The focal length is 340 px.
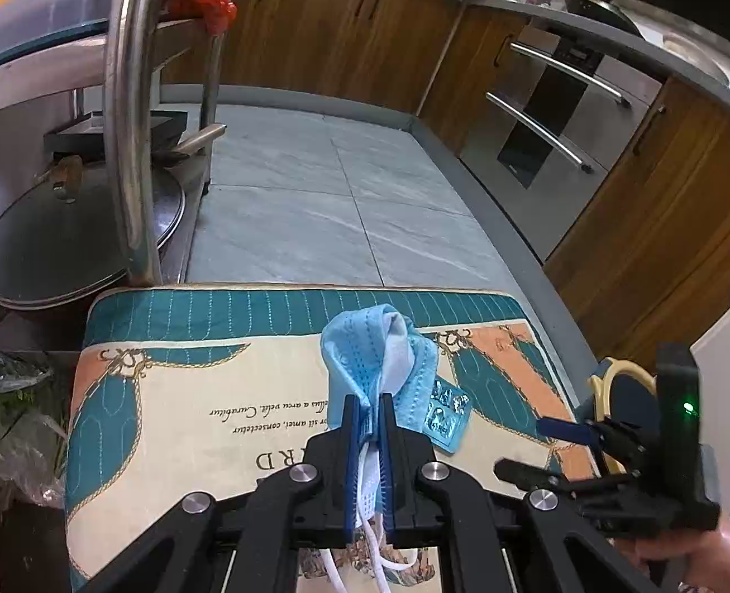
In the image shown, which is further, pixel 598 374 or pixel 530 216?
pixel 530 216

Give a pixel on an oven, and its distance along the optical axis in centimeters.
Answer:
[554,119], 75.3 centimeters

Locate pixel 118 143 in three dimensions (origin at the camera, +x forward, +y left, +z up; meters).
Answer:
(0.181, 0.174, 0.114)

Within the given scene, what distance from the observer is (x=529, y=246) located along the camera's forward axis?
34.56 inches

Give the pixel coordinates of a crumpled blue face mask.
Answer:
(370, 351)

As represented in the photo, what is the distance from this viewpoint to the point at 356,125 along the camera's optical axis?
1424mm

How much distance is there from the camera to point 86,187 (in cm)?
35.1

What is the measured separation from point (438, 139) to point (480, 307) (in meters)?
1.16

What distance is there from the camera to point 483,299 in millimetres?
419

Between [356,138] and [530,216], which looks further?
[356,138]

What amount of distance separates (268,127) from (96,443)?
126.2 cm

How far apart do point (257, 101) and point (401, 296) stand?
135.3cm

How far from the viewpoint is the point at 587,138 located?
0.66 meters

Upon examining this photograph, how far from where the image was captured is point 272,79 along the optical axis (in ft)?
4.03

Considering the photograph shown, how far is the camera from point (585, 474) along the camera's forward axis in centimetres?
27.9

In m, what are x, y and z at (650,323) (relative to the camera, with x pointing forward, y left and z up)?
(0.521, -0.583, -0.040)

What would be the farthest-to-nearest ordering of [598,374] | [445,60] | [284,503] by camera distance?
[445,60]
[598,374]
[284,503]

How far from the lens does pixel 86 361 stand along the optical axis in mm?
215

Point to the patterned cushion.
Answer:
(191, 404)

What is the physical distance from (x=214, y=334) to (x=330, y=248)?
1.713ft

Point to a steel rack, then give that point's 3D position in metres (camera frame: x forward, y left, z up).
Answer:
[130,125], at (0.179, 0.164, 0.125)
